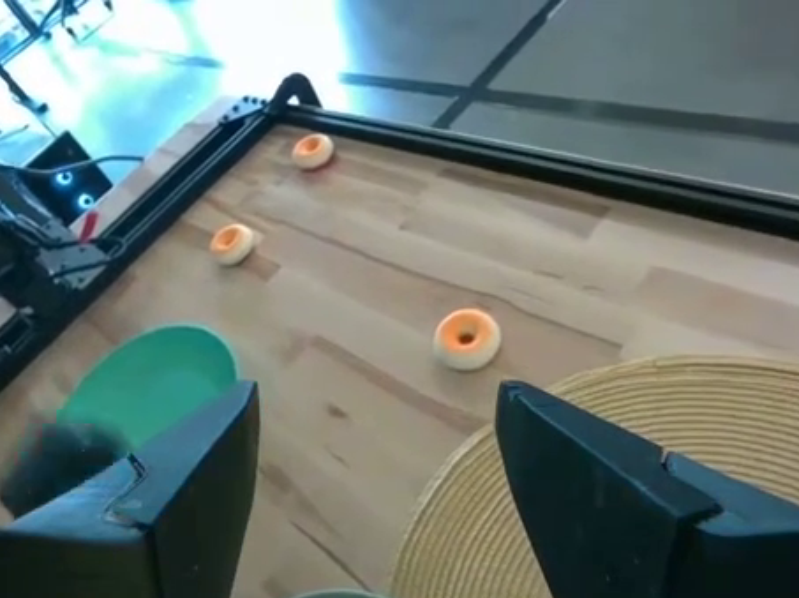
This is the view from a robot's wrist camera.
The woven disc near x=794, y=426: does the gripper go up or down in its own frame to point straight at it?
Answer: down
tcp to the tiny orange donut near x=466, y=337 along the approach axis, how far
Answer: 30.4 cm
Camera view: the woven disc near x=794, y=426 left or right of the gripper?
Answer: right
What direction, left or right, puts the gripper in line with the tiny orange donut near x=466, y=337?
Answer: right
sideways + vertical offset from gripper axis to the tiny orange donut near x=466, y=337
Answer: right 8.7 cm, down 11.3 cm
